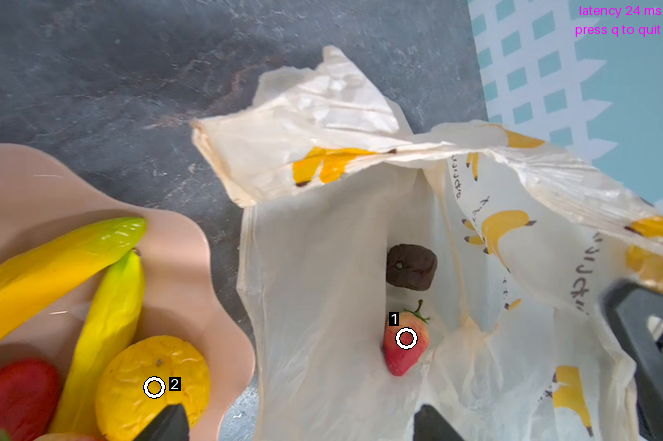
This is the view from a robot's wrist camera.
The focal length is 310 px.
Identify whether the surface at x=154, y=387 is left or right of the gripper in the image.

left

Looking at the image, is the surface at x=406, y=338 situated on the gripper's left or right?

right

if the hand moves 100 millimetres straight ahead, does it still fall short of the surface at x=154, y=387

no

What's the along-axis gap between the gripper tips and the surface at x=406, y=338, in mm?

around 214 millimetres

